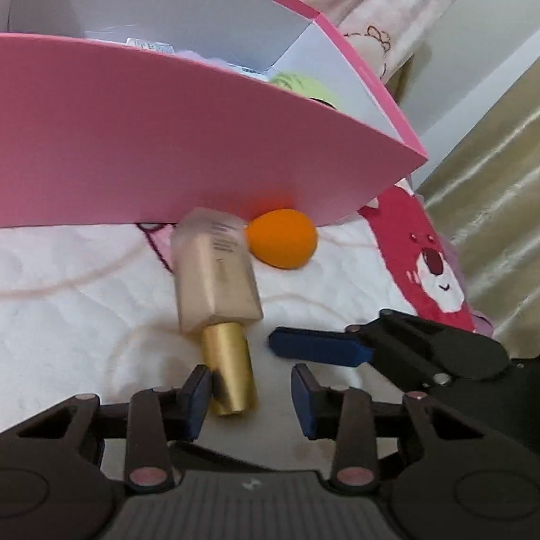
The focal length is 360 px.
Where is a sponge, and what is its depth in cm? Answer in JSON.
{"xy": [284, 239], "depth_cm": 22.0}
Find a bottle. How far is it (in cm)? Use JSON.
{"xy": [215, 284], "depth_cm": 17.3}
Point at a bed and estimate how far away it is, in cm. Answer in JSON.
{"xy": [10, 322], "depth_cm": 13.2}
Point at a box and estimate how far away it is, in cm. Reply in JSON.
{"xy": [133, 142], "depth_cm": 13.0}
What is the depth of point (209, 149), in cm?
15.2
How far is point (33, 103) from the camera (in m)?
0.090
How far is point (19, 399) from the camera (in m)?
0.120
